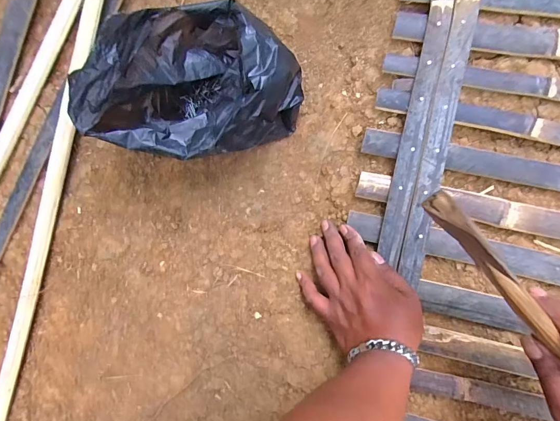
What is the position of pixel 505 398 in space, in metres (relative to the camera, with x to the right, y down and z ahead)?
(0.256, 0.215, 0.410)

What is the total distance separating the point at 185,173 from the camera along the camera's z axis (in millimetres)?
456

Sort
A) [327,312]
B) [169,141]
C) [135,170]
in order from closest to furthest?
[169,141] < [327,312] < [135,170]

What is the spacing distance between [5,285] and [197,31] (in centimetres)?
41.7

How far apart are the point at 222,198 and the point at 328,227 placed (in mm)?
143

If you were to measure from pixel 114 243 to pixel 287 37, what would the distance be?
352 millimetres

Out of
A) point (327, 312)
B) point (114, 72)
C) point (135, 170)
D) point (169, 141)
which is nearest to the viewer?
point (114, 72)

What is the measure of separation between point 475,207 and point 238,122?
28.9 centimetres

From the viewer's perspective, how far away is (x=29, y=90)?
453 mm

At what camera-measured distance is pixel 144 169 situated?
454 millimetres

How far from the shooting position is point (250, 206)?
45.2 centimetres

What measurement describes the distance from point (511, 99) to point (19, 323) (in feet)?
2.216

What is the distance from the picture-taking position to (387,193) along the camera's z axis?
43.1 cm

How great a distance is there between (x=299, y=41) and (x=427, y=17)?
157 mm

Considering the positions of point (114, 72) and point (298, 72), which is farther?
point (298, 72)

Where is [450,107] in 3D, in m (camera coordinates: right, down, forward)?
(0.201, -0.122, 0.417)

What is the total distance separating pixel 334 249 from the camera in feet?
1.385

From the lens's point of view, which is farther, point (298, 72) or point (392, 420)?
point (298, 72)

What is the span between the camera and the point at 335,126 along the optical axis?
1.481ft

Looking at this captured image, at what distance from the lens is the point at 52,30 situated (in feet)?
1.470

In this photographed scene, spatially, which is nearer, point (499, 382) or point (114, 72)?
point (114, 72)

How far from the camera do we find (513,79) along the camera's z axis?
414 mm

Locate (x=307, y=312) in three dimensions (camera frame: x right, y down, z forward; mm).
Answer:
(35, 130, 448)
